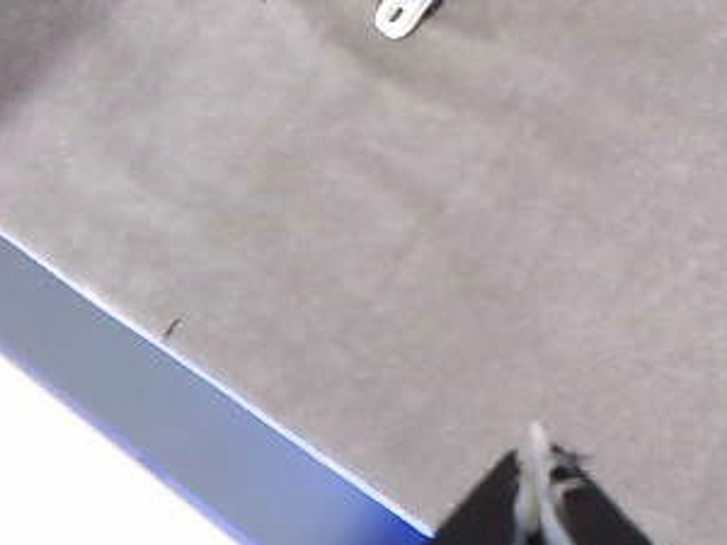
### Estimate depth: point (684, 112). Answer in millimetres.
403 millimetres.

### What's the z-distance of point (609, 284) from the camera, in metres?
0.392 metres.

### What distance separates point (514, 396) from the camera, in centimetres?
39.2 centimetres.

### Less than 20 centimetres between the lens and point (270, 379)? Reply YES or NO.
NO.

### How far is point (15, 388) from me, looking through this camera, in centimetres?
48.8 centimetres.

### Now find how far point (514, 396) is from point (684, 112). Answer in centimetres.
12.6 centimetres.

